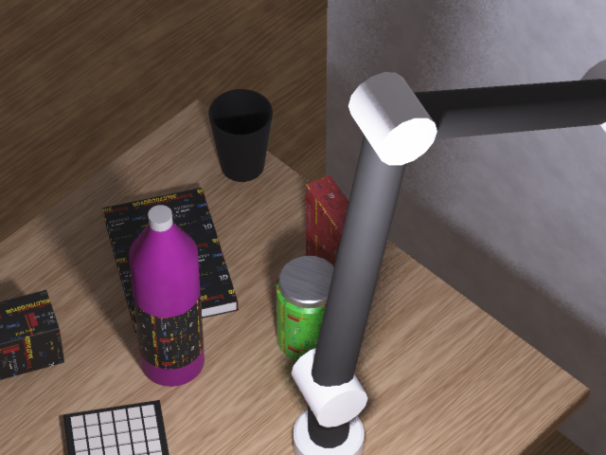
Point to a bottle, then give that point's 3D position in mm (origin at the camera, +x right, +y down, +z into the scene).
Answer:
(167, 300), at (-174, 94, 2703)

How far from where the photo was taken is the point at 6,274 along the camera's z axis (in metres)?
2.97

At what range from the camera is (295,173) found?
10.139 ft

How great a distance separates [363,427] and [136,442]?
0.30m

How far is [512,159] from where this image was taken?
3211 mm

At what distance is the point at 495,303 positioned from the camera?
137.46 inches

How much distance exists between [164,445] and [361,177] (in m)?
0.57

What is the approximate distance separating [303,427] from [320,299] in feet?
0.56

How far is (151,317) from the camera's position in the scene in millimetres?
2735

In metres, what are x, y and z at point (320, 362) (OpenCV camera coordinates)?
(0.022, 0.168, 2.622)

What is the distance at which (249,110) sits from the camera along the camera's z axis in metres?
3.06

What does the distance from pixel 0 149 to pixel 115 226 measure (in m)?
1.05

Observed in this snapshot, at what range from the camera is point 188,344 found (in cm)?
279.2

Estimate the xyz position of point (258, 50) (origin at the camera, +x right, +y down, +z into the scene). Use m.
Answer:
(-0.087, -0.348, 4.153)

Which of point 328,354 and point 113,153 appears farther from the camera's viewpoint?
point 113,153

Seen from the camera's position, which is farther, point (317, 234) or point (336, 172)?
point (336, 172)

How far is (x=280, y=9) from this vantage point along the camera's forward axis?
4.23 meters

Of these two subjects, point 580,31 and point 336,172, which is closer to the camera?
point 580,31
